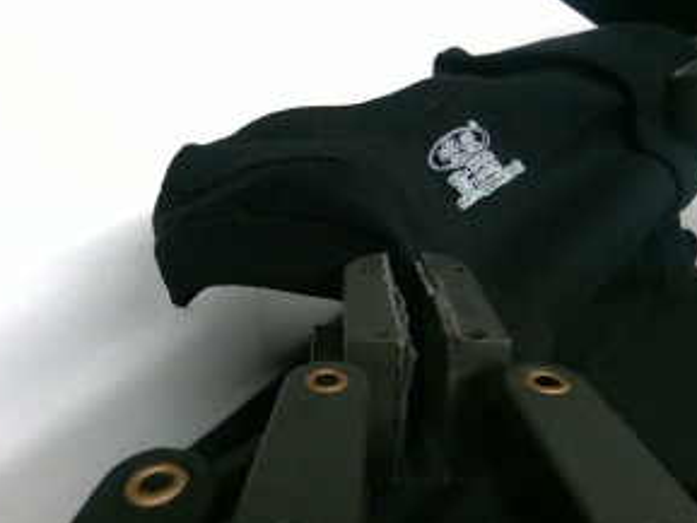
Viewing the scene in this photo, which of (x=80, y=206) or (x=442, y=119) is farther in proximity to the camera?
(x=80, y=206)

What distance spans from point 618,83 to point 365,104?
0.303 ft

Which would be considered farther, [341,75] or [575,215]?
[341,75]

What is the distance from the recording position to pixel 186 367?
0.186m

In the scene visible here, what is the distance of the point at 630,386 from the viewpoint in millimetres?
240

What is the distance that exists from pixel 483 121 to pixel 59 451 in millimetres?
168

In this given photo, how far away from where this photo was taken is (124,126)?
244 mm

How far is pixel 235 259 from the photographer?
0.398 feet

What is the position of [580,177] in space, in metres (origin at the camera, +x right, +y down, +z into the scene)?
(0.078, -0.028, 0.174)

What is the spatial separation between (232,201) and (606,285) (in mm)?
222

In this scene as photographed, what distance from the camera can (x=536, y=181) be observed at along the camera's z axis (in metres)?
0.168

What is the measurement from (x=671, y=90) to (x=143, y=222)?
0.204 metres

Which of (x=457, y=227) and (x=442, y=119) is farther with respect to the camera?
(x=442, y=119)

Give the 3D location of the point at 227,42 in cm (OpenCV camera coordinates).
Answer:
(-7.0, -12.7, 30.5)

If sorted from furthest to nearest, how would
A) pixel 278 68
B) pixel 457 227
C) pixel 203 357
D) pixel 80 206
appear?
pixel 278 68 > pixel 80 206 > pixel 203 357 > pixel 457 227

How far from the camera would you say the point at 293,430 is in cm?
6.1

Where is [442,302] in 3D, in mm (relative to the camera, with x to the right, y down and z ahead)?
(16, 7, 90)

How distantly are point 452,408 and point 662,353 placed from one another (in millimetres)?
226

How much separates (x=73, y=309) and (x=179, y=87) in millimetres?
135

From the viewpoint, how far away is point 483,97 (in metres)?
0.173

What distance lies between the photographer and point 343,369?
0.242 feet

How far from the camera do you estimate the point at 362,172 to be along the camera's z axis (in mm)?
127

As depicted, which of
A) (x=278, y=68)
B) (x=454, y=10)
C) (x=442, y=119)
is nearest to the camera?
(x=442, y=119)
